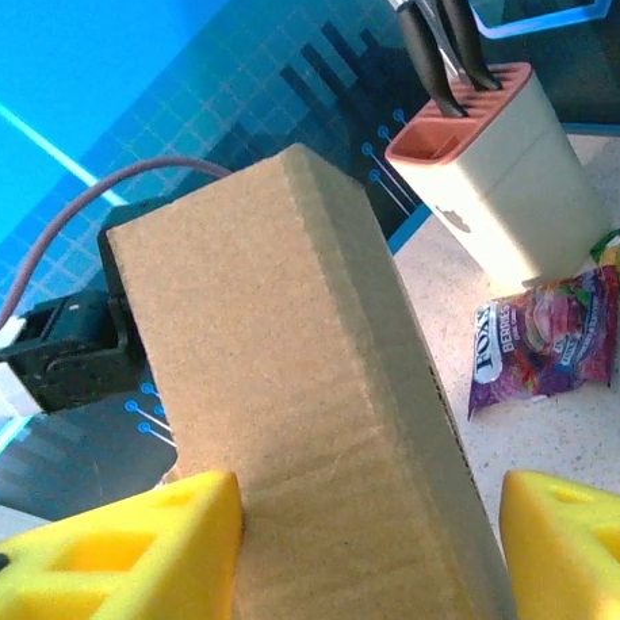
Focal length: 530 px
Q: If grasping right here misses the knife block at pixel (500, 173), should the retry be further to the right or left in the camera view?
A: right
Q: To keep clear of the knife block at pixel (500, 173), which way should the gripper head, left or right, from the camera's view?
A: left
